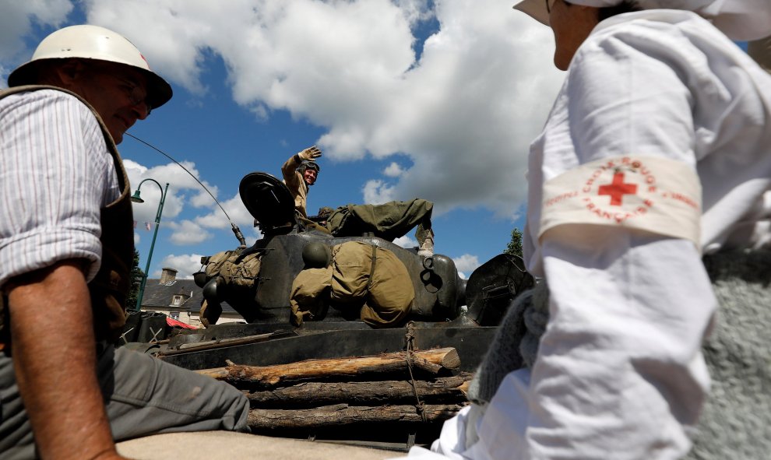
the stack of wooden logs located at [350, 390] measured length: 2.12 meters
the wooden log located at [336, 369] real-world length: 2.12 meters
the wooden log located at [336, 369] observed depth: 4.39 meters
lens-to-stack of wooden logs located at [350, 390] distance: 4.27 meters
